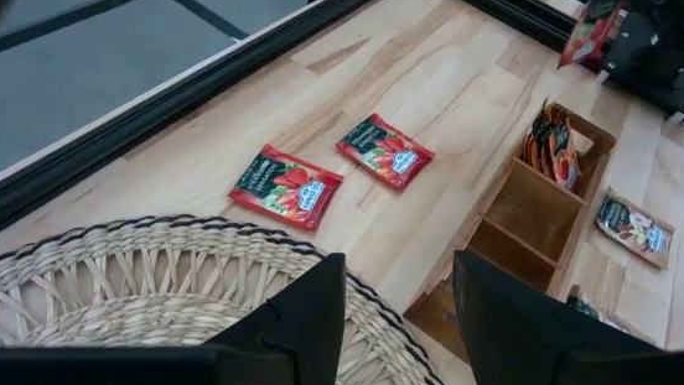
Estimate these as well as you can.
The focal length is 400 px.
1. How far is the point at <346, 57> from me, looking through this camera? (in centimetres) Leave out the unit.
45.7
2. Which sits further from the lens, the point at <88, 97> or the point at <524, 211>?
point at <88, 97>
3. In this picture, how far from the camera is the point at <578, 363>? (in centimetres) Leave out the unit.
5.2
